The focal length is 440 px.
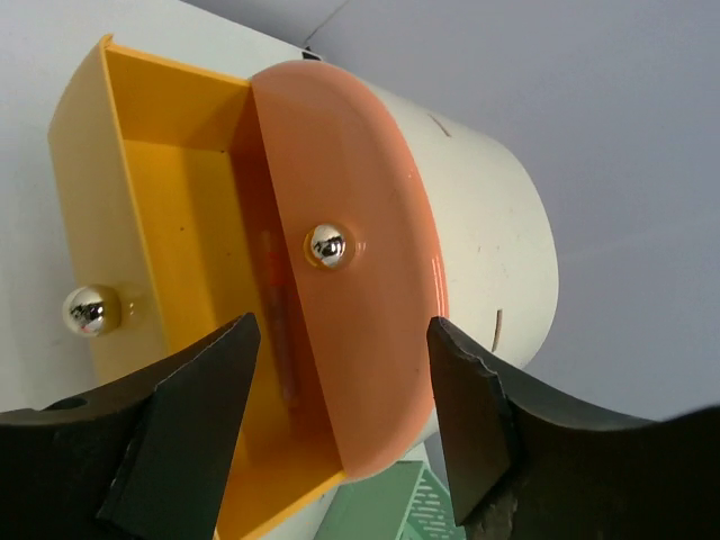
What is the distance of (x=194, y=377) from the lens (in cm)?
9.5

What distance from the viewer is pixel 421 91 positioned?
509 millimetres

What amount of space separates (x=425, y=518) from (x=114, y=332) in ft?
1.18

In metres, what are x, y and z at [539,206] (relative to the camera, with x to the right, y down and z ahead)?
(0.121, -0.047, 0.296)

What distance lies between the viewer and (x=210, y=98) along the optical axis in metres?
0.23

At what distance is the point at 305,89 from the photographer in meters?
0.21

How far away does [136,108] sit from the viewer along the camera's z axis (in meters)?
0.22

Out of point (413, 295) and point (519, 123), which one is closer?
point (413, 295)

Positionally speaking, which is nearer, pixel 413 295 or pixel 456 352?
pixel 456 352

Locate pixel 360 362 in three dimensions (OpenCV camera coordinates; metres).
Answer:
(0.000, 0.041, 0.209)

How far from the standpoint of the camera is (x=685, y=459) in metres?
0.04

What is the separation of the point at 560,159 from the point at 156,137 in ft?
1.16

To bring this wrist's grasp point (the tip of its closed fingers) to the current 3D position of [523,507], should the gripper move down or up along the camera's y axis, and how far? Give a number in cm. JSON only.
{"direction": "down", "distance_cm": 2.0}

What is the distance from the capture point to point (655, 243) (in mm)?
377

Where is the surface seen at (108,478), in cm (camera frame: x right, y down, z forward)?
(-3.7, 2.9, 6.3)

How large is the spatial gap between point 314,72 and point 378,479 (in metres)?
0.35

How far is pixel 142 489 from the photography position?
7.3cm

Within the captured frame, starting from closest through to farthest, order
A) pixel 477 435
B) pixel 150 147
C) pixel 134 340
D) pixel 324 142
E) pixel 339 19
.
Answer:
pixel 477 435, pixel 134 340, pixel 324 142, pixel 150 147, pixel 339 19

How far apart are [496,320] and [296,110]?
14.6cm

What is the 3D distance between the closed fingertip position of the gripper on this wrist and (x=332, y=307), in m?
0.07

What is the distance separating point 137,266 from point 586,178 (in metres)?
0.39

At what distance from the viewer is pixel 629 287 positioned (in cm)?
39.3

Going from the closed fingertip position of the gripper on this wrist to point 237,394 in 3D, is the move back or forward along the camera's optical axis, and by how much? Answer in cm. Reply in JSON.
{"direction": "back", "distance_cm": 2.1}

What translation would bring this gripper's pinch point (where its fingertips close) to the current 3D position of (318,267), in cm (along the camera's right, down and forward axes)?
(-1.4, -2.1, 6.7)

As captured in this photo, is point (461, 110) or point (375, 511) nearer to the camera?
point (375, 511)

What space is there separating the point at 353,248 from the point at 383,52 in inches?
16.58

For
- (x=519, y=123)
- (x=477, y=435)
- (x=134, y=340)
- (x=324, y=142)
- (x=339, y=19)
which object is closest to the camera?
(x=477, y=435)
